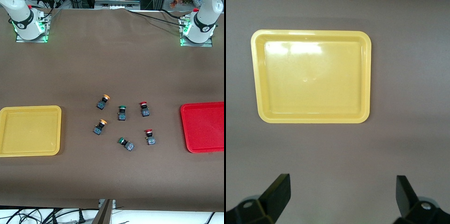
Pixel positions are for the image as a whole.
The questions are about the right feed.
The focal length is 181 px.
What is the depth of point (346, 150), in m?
0.601
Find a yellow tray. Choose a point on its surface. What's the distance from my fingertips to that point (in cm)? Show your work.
Where the fingertips would meet: pixel (345, 178), depth: about 16.4 cm
Yellow tray: pixel (311, 77), depth: about 54.9 cm
Ahead = object depth - fingertip depth = 54.9 - 16.4 = 38.5 cm
Right of the fingertips: about -12.7 cm
Down from the fingertips: about -16.8 cm
Total distance = sqrt(ahead^2 + right^2 + down^2) = sqrt(38.5^2 + (-12.7)^2 + (-16.8)^2) = 43.9 cm
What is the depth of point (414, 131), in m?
0.595
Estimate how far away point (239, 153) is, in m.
0.592
